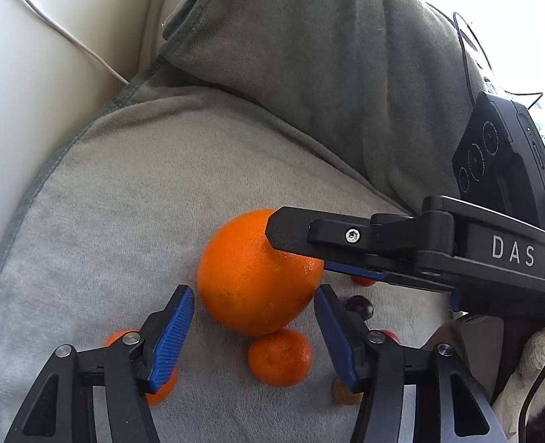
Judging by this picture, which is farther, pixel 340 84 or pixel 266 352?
pixel 340 84

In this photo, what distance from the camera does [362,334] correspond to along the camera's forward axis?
7.6 cm

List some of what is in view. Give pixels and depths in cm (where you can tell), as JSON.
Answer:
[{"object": "big orange", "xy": [248, 276], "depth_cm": 10.1}, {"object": "small mandarin", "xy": [279, 356], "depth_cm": 11.0}, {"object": "bunched grey blanket", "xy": [321, 79], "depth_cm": 18.8}, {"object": "dark fruit", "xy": [360, 307]}, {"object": "grey towel", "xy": [107, 219], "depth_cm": 11.4}, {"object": "thin cable", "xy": [71, 38]}]

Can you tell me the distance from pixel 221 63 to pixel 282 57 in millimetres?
54

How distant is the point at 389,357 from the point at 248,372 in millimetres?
81

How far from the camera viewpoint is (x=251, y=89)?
0.668 feet

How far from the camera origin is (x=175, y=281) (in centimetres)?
11.9

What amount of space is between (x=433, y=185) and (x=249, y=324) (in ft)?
0.84

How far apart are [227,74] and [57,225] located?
18.1 centimetres

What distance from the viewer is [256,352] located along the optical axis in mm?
114

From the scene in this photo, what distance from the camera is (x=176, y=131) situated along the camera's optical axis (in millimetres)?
166

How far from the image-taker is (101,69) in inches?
5.54

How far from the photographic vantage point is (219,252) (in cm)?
10.8

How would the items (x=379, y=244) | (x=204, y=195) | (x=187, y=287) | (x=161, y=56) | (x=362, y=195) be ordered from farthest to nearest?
(x=362, y=195), (x=161, y=56), (x=204, y=195), (x=187, y=287), (x=379, y=244)

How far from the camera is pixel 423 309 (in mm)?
204

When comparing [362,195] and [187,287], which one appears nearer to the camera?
[187,287]

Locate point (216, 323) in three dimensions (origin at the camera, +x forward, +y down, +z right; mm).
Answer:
(120, 54, -29)

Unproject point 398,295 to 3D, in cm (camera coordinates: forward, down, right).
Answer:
(19.4, 6.5, 11.4)
